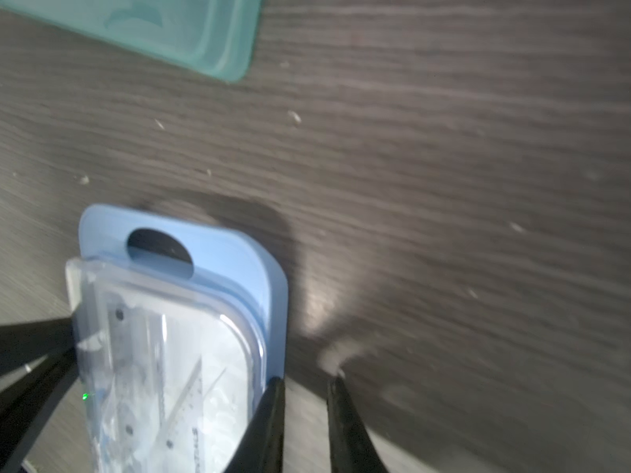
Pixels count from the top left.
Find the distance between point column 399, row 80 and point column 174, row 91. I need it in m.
0.082
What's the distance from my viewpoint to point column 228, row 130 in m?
0.094
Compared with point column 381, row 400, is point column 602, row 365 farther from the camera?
Nope
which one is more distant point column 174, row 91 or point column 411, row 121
point column 174, row 91
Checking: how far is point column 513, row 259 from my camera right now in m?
0.070
